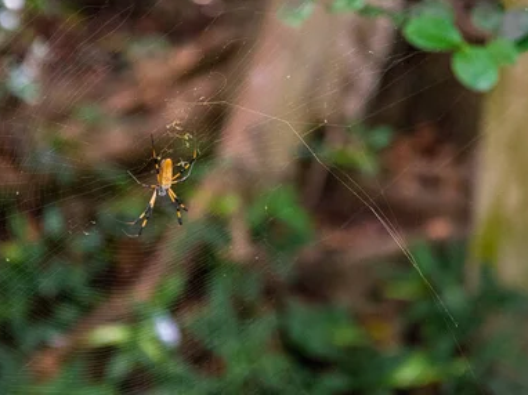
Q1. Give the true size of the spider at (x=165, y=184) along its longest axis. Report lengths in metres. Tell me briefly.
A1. Around 0.10 m long.

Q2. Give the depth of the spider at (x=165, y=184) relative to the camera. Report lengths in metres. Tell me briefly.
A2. 1.28 m, roughly.

